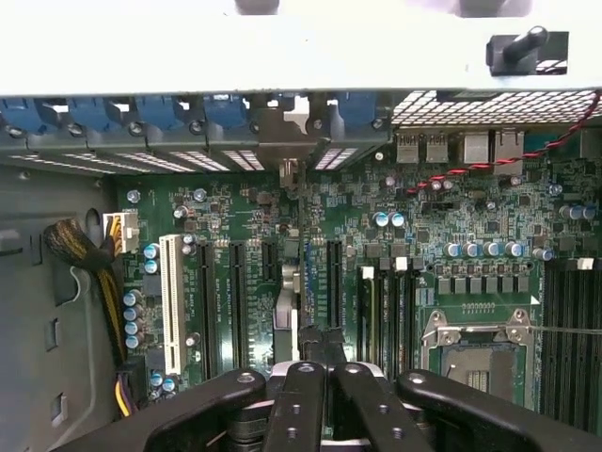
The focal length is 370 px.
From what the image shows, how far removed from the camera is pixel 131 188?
9.15 inches

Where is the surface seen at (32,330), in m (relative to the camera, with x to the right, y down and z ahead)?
(-0.121, 0.045, 0.165)

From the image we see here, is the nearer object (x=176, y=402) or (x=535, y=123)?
(x=176, y=402)

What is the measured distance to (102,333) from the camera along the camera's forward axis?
0.225 m

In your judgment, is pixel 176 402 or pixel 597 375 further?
pixel 597 375

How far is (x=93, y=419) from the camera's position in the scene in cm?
21.3

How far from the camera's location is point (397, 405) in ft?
0.287

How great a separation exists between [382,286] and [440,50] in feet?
0.558

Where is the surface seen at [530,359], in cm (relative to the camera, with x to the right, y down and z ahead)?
(15.4, 8.6, 24.5)

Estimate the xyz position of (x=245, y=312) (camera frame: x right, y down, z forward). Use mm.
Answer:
(-35, 52, 237)

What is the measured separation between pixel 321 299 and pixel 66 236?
14.6 cm

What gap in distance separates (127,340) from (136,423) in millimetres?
169

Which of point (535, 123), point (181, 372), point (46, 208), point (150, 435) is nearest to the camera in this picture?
point (150, 435)

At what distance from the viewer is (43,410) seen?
0.563ft

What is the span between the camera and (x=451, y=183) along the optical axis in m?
0.225

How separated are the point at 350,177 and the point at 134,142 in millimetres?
142

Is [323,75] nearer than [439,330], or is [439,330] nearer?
[323,75]

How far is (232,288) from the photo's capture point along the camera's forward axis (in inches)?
9.15

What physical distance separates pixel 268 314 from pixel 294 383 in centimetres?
14.3

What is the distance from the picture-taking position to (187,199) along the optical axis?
234 millimetres

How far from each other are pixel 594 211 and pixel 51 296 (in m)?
0.324

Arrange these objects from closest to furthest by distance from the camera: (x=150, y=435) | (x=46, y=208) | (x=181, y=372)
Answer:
(x=150, y=435) → (x=46, y=208) → (x=181, y=372)

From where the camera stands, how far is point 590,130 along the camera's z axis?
0.691ft
